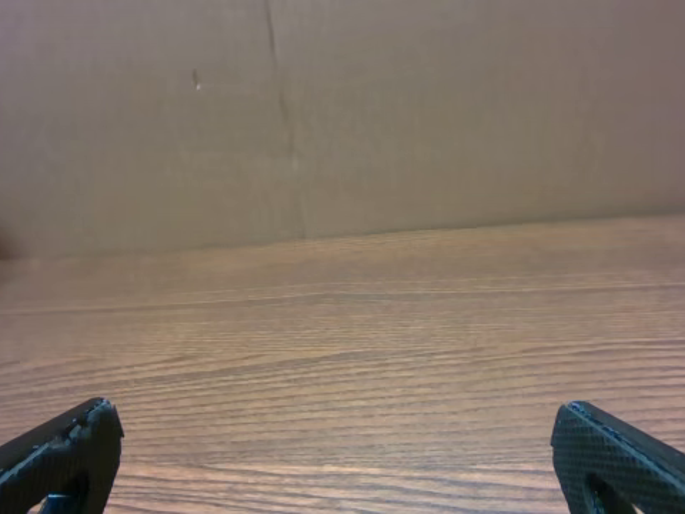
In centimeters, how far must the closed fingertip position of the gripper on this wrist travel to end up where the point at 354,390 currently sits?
28.6

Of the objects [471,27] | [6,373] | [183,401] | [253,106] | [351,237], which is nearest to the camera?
[183,401]

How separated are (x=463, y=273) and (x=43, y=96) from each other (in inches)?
22.10

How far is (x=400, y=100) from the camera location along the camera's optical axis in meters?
0.549

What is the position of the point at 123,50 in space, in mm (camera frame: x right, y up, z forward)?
(-259, 244, 539)

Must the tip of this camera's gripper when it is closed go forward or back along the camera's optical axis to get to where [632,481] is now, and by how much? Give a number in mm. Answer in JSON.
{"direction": "back", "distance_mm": 23}

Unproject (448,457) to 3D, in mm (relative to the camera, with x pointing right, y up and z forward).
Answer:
(70, -132, 305)

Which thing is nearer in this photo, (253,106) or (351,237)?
(253,106)

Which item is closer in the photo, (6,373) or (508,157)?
(6,373)

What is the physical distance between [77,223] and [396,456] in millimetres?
584

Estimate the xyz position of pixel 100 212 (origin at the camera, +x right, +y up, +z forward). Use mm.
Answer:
(-347, 64, 655)

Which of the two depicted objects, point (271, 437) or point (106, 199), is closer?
point (271, 437)

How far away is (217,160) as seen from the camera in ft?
1.975

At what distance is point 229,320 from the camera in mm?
485

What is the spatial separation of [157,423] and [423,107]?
0.436 meters

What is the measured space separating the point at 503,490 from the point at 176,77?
1.765 feet

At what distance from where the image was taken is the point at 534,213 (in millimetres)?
612

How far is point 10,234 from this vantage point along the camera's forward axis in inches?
27.07

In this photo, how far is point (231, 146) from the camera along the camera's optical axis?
59.1 cm

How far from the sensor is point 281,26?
1.690ft

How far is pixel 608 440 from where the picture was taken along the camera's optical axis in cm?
7.7

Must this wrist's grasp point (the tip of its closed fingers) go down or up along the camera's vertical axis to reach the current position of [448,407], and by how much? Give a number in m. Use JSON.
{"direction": "down", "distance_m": 0.077}

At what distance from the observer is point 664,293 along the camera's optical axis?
0.440m

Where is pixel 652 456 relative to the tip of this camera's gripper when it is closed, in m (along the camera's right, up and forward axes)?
(0.048, 0.005, -0.026)

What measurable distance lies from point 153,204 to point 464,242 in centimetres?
42.6

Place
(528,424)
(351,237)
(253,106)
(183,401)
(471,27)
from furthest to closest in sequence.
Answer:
1. (351,237)
2. (253,106)
3. (471,27)
4. (183,401)
5. (528,424)

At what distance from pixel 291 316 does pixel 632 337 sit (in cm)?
31.0
